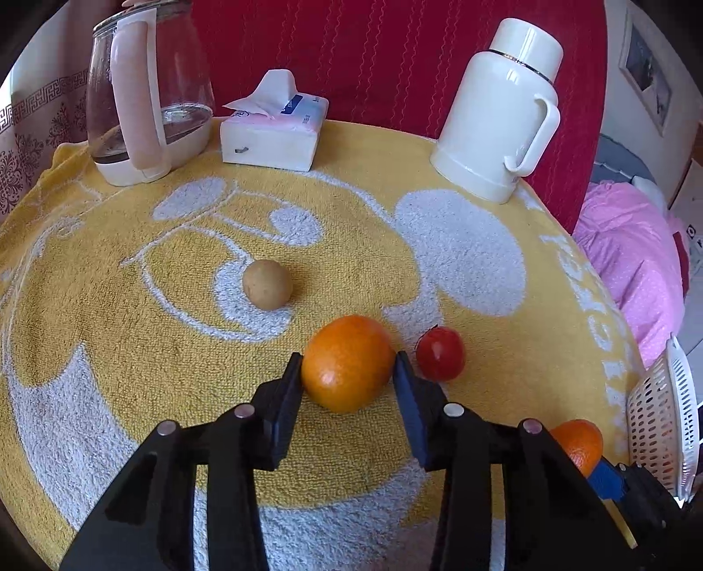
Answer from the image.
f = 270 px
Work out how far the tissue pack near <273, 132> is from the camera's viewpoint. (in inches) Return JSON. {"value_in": 8.1}
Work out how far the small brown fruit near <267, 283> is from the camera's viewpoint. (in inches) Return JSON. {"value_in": 5.2}
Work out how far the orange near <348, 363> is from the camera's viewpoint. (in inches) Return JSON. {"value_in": 4.0}
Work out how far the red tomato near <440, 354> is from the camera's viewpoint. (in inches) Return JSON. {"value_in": 5.0}
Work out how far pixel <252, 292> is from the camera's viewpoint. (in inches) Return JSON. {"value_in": 5.2}
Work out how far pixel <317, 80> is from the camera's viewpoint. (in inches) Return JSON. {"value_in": 19.5}
